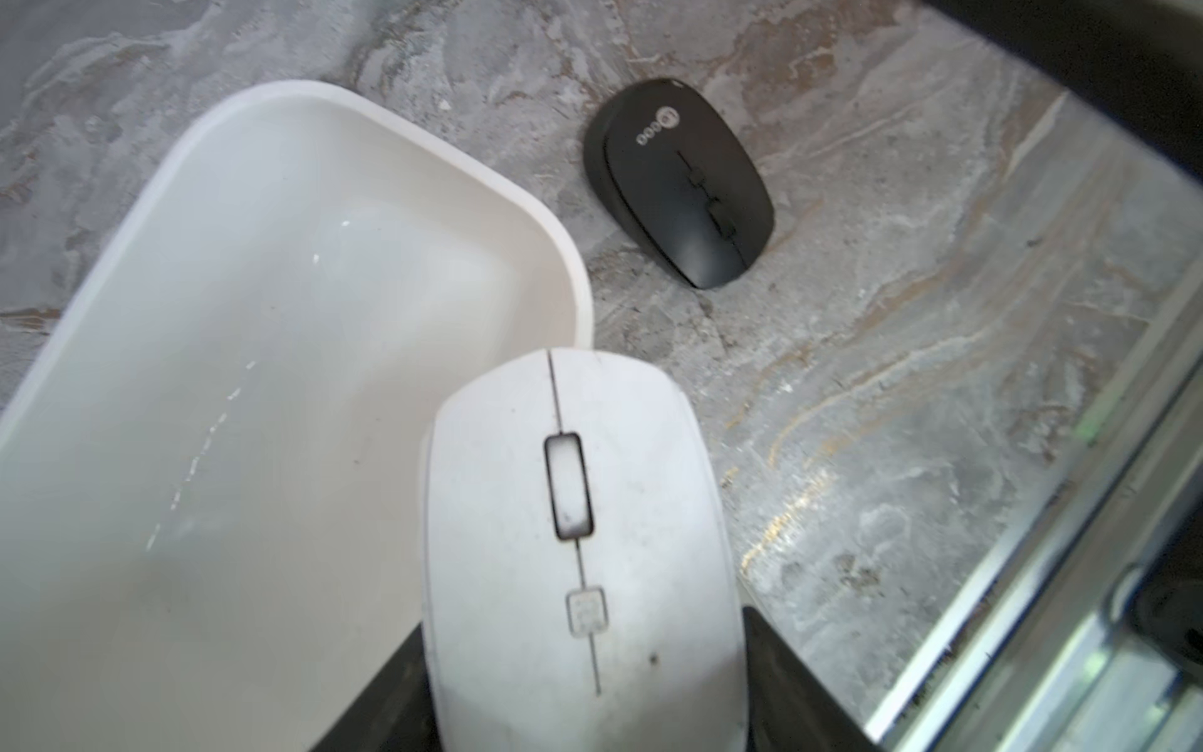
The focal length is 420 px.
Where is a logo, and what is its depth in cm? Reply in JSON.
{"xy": [666, 116], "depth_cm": 17.8}
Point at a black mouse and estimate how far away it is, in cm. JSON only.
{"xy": [674, 178], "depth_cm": 17.7}
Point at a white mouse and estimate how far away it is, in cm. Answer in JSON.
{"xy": [583, 625], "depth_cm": 6.7}
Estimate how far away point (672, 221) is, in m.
0.180
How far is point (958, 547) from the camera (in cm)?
18.9
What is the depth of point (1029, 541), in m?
0.188
